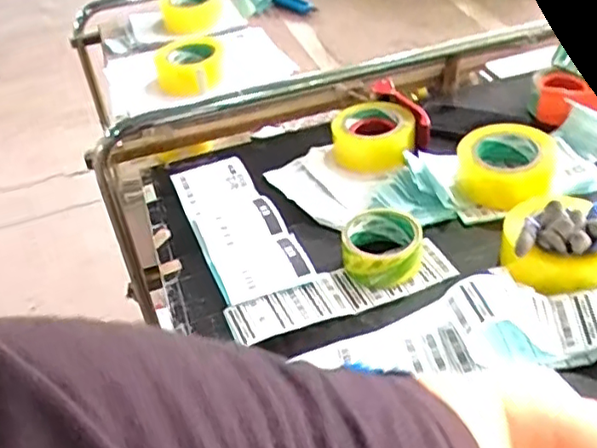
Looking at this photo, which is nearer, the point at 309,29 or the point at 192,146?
the point at 192,146

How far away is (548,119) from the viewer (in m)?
0.95

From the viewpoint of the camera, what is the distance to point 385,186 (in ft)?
2.80

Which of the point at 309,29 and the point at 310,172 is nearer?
the point at 310,172

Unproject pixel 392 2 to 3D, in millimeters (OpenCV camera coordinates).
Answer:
(190, -449, 1284)

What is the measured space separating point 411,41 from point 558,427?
104.6 cm

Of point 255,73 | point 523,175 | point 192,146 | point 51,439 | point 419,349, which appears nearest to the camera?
point 51,439

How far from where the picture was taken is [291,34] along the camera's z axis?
1.36m

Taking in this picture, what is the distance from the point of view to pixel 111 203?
3.414 feet

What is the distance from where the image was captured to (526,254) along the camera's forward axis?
669 mm

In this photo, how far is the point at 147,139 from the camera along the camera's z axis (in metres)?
1.01

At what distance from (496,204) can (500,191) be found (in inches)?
0.75

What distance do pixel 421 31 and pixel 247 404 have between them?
115.3 centimetres

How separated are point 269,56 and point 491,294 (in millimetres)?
701

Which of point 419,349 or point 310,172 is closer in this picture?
point 419,349

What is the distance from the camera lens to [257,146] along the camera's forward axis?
1.04 metres

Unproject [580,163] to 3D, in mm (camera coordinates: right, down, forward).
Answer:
(377, -80, 848)

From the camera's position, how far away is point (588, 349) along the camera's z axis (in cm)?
60.6

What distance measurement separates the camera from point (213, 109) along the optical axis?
1.01m

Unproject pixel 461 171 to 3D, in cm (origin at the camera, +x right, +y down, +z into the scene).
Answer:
(21.3, -6.9, 83.2)

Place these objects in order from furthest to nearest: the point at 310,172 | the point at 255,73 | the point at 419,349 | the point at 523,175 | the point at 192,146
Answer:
the point at 255,73 > the point at 192,146 > the point at 310,172 > the point at 523,175 > the point at 419,349

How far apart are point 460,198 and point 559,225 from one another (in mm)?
181

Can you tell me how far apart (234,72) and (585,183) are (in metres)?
0.62
